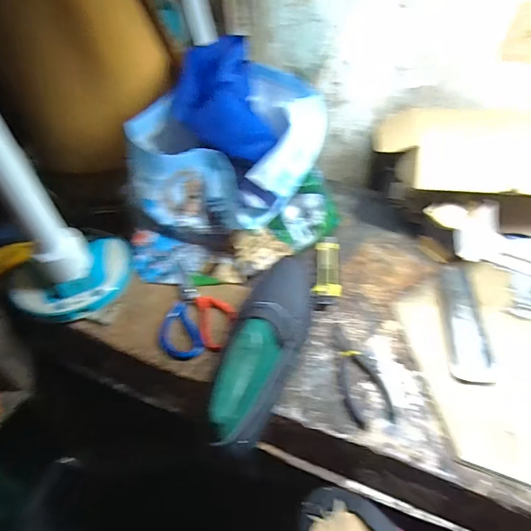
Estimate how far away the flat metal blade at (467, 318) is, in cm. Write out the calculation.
Edge pixels: (457, 265), (475, 384)
Physical size across the view ≈ 17.5 cm
Apparent size = √((475 - 457)² + (384 - 265)²) = 120 px
Focal length ≈ 410 px
Depth = focal length · physical size / apparent size = 410 · 17.5 / 120 = 59.8 cm
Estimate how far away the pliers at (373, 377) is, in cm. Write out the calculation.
Edge pixels: (333, 326), (367, 428)
Physical size across the view ≈ 14.4 cm
Apparent size = √((367 - 333)² + (428 - 326)²) = 108 px
Depth = focal length · physical size / apparent size = 410 · 14.4 / 108 = 54.7 cm
